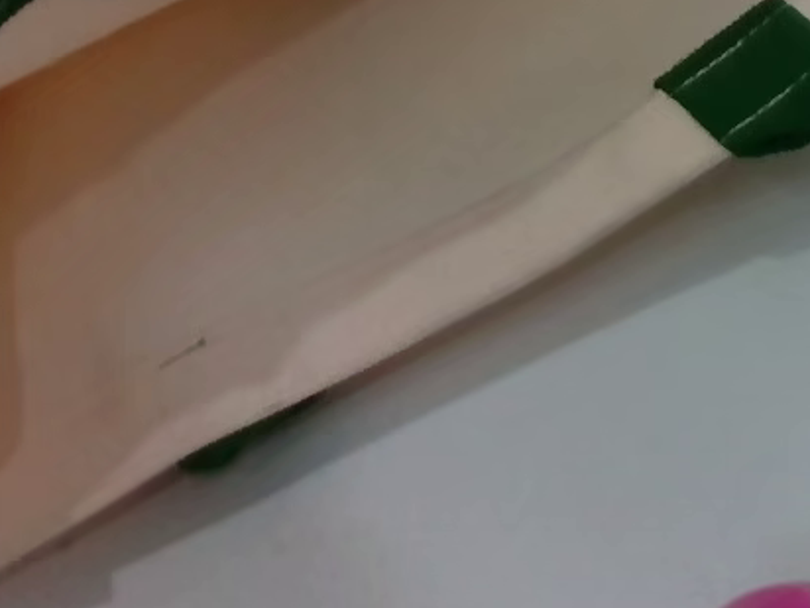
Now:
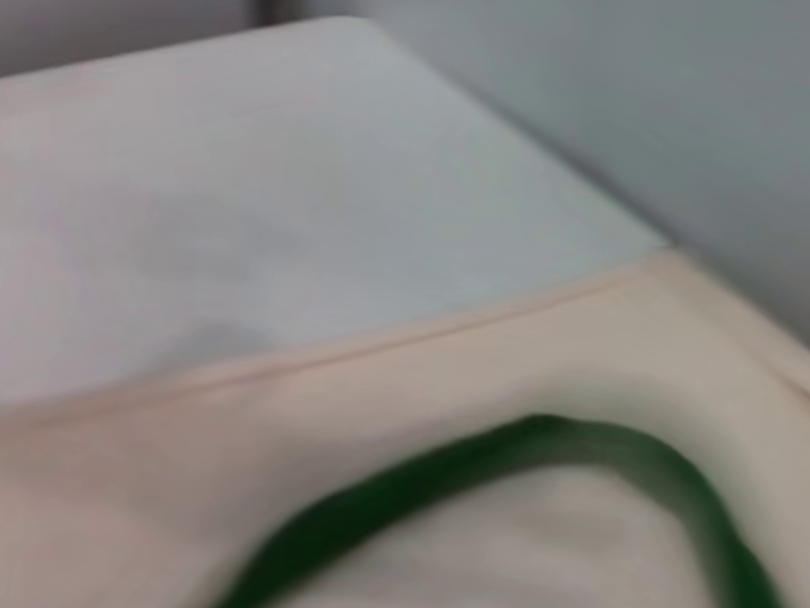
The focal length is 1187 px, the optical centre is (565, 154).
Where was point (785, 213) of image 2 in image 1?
out of view
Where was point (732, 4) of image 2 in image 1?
out of view
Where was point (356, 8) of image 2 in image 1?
out of view
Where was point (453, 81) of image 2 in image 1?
out of view
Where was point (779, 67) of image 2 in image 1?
out of view
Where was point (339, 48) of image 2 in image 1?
out of view
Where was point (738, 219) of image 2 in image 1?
out of view
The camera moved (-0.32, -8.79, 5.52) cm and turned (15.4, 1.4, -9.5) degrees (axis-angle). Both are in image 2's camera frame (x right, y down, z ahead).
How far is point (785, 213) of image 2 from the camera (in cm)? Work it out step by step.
Match in image 1: out of view, so can't triangulate
Estimated depth ≈ 50.7 cm
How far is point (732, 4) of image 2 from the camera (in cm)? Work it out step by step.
Match in image 1: out of view, so can't triangulate
Estimated depth ≈ 50.2 cm
